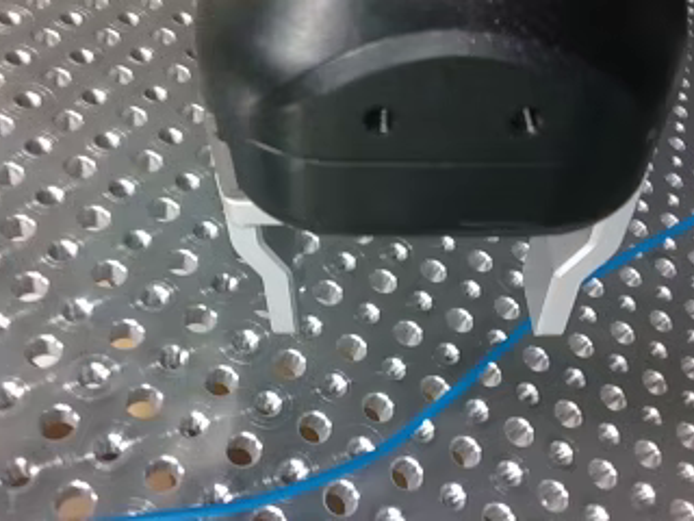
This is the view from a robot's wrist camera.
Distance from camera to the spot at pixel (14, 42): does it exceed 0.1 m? Yes
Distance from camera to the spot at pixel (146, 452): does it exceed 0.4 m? No
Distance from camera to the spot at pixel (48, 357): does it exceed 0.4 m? No
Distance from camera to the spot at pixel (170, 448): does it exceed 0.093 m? Yes
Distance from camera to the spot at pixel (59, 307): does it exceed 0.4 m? No
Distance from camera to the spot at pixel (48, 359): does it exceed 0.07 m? Yes
